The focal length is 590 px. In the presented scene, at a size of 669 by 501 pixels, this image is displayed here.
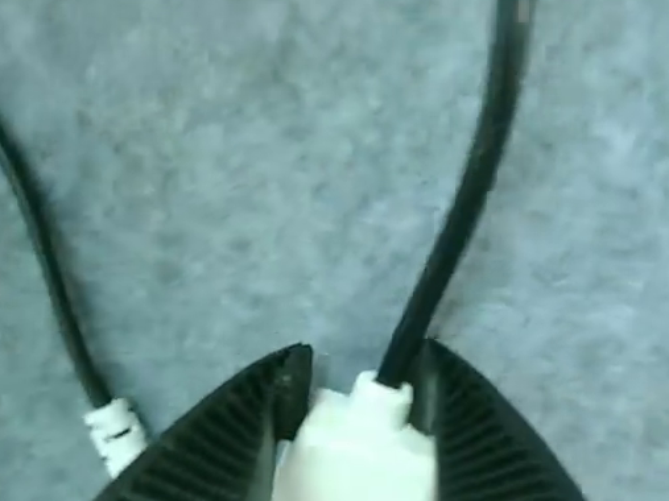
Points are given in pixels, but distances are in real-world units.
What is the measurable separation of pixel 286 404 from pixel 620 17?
8.8 cm

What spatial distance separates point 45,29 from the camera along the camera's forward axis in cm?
11.9

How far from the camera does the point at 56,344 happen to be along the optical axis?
13.5cm

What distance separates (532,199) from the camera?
0.107m

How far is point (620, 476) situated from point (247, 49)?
11.0 centimetres

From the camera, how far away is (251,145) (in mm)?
116

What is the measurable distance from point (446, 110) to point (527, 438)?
0.058 meters

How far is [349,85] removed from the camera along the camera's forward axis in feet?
0.360

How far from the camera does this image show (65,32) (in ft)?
0.390

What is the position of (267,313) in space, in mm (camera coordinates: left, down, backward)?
(14, 13, -123)

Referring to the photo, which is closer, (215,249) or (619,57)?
(619,57)

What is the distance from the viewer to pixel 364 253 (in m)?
0.116

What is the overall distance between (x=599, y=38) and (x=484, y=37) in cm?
1.9

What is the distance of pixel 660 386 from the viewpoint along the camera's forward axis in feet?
0.360

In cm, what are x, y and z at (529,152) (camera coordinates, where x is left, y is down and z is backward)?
(-3.5, -1.8, -10.5)

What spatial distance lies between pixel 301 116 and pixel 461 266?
4.2cm

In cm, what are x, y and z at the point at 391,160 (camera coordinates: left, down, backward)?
(-1.1, -1.7, -11.1)

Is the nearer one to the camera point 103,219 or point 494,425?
point 494,425

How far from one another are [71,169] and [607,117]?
0.104 m

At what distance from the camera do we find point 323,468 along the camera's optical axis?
0.348 ft
